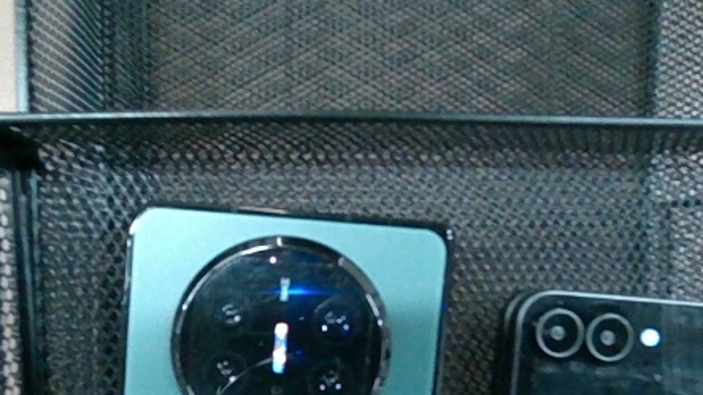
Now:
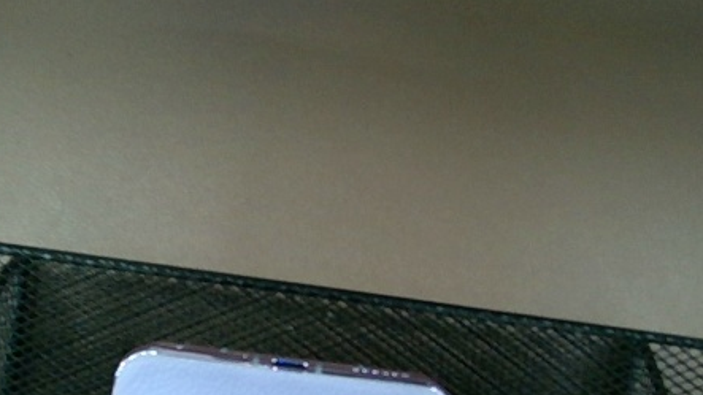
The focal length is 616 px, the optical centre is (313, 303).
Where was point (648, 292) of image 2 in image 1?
out of view
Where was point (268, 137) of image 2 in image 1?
out of view
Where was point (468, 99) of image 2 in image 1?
out of view
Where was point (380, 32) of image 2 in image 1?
out of view
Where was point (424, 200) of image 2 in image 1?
out of view
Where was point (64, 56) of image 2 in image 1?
out of view
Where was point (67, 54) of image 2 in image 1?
out of view
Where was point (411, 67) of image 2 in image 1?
out of view
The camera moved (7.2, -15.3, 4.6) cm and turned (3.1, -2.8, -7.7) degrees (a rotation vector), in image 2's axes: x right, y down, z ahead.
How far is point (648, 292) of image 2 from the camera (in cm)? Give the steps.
In image 1: out of view, so can't triangulate
Estimated depth ≈ 23.9 cm
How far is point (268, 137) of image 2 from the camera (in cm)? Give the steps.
In image 1: out of view, so can't triangulate
Estimated depth ≈ 23.9 cm
